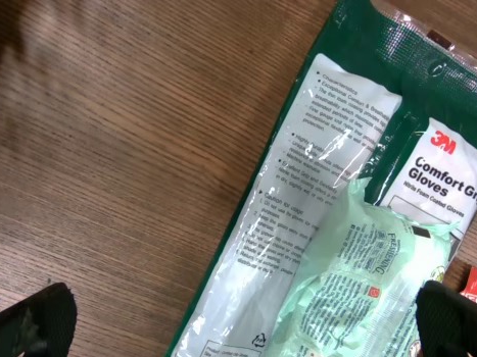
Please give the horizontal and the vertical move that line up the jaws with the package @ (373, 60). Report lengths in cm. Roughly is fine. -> Right 7 cm and up 5 cm
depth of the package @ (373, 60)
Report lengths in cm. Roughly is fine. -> ~18 cm
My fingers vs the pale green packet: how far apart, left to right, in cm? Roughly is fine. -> Right 6 cm
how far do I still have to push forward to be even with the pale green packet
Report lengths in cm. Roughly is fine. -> ~5 cm
